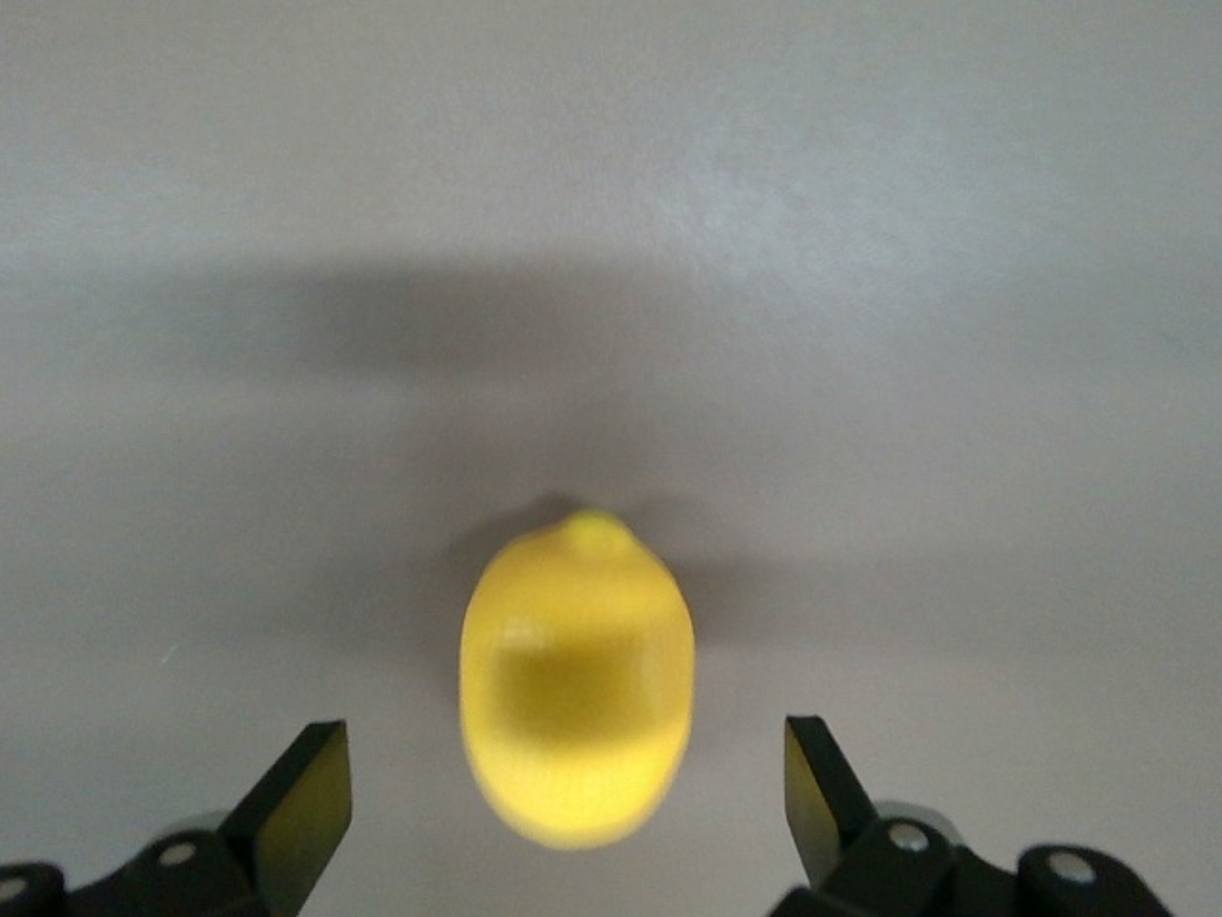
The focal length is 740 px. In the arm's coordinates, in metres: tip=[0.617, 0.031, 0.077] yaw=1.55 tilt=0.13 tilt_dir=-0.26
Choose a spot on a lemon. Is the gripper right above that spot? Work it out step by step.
Lemon: pixel (577, 698)
Spot straight below the gripper: (573, 686)
Error right in the image ≈ 0.001 m
Error up in the image ≈ -0.003 m
Image right, in the arm's axes = (cos(yaw), sin(yaw)) = (cos(1.55), sin(1.55)) = (0.021, 1.000)
Image up, in the arm's axes = (-sin(yaw), cos(yaw)) = (-1.000, 0.021)
Move = error right · image right + error up · image up = 0.001 · (0.021, 1.000) + (-0.003) · (-1.000, 0.021) = (0.003, 0.001) m
Goal = tip + move = (0.617, 0.031) + (0.003, 0.001) = (0.620, 0.032) m
Distance to move = √(0.003² + 0.001²) = 0.003 m
Lined up (within 0.02 m)? 0.003 < 0.02, so yes
